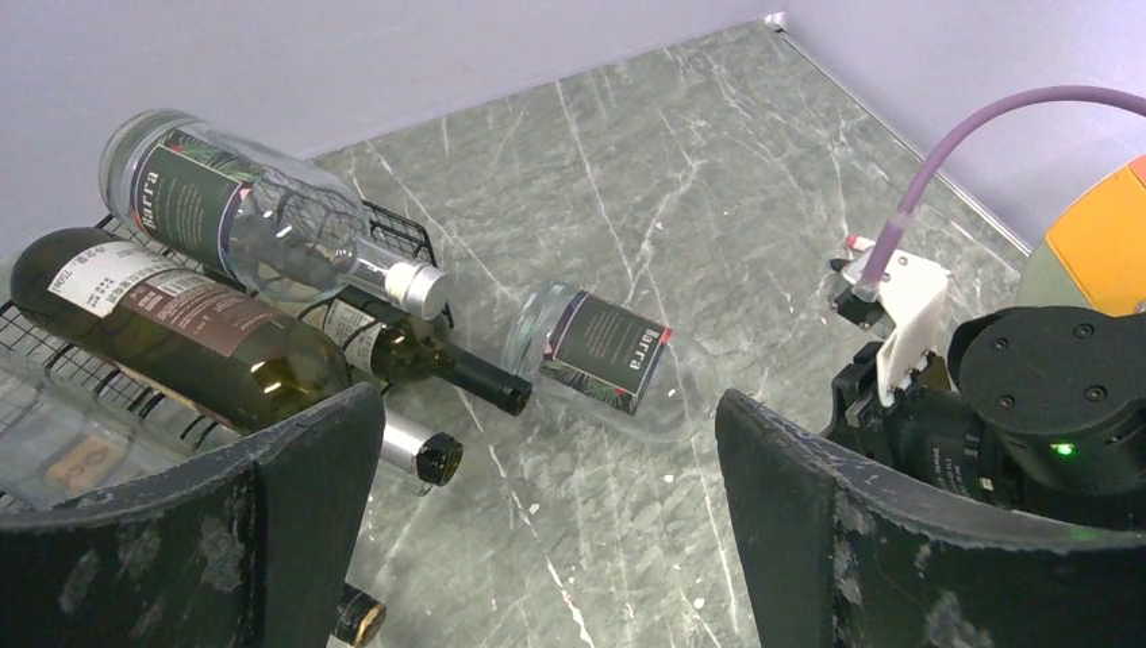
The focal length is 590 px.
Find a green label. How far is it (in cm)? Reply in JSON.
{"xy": [607, 343], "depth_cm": 45.1}
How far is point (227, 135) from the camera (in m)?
0.38
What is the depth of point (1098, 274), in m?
0.46
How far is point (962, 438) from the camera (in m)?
0.30
